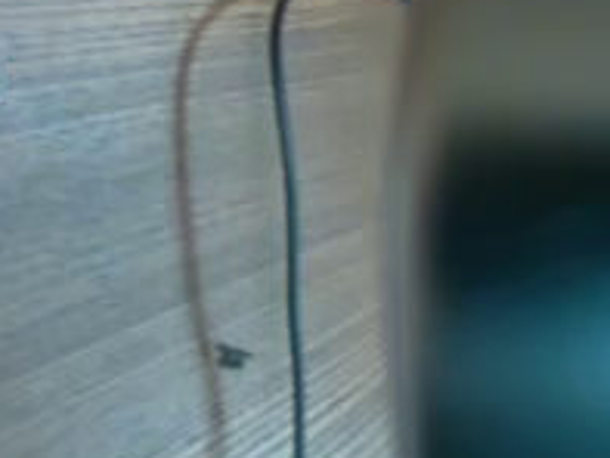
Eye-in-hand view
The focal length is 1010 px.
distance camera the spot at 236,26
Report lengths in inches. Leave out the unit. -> 13.8
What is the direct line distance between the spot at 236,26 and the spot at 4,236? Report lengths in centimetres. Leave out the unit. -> 10.7
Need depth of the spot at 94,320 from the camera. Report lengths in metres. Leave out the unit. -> 0.313
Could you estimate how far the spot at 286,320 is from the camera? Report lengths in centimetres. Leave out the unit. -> 38.1
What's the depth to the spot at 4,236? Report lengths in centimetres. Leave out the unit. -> 28.8
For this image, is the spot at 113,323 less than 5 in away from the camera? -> no
